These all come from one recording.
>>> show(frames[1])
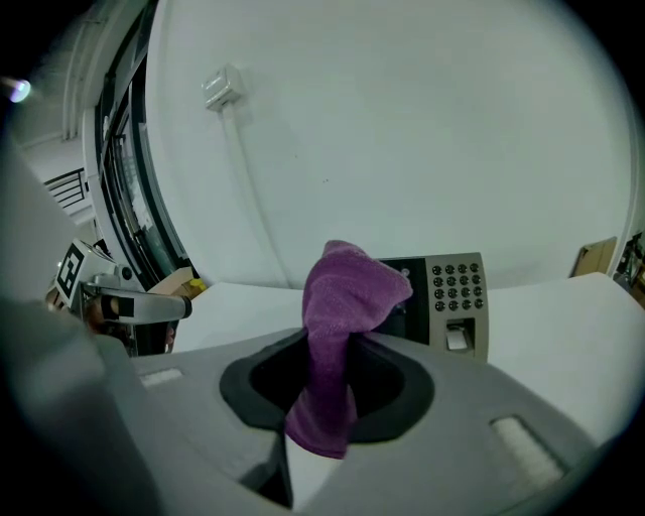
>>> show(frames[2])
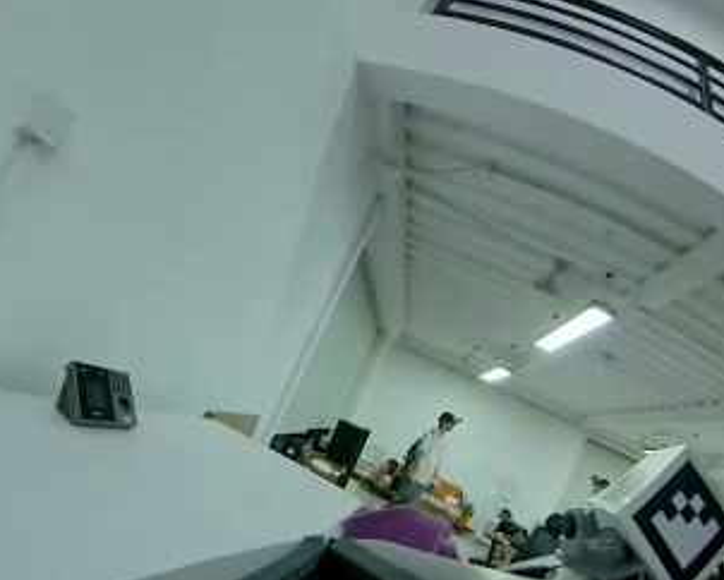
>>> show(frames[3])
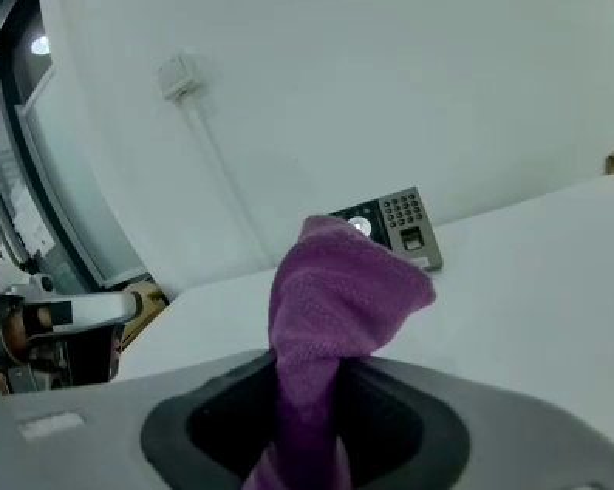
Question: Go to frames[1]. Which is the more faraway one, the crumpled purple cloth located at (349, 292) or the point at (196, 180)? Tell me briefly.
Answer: The point at (196, 180), it's more distant.

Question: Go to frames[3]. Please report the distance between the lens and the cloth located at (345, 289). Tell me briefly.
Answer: Somewhere near 9.8 cm.

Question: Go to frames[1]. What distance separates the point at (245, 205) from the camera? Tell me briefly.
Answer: Close to 33.0 cm.

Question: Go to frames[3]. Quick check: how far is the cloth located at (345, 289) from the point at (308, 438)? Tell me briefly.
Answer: It's about 7.0 cm.

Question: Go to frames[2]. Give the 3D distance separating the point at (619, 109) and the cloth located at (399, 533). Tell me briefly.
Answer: Straight line: 187.9 cm.

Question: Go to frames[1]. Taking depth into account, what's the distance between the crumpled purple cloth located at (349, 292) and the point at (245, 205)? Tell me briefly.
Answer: I'd say 34.4 cm.

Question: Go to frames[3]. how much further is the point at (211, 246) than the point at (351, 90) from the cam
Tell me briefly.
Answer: Something like 18.2 cm.

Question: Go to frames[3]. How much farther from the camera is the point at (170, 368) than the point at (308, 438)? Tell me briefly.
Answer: My estimate is 27.3 cm.

